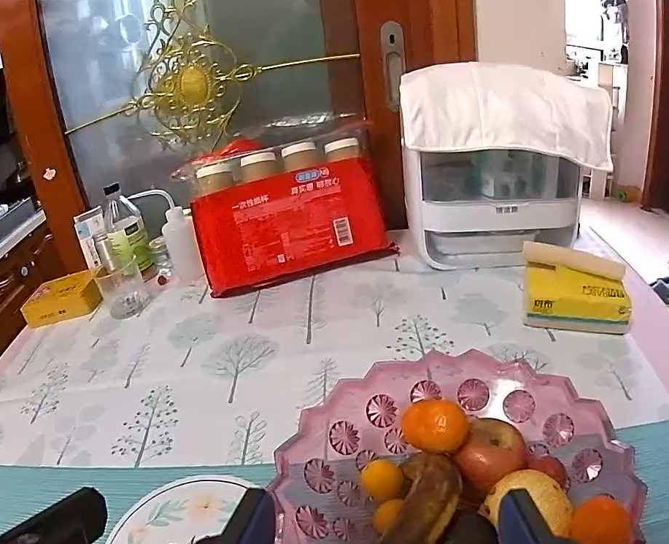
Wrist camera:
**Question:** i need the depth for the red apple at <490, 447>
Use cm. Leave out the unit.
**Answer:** 30.1

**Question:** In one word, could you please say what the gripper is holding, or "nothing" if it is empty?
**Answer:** Nothing

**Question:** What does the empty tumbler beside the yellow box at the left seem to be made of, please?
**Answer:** Clear glass or plastic

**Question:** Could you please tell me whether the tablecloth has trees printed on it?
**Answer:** Yes, it does.

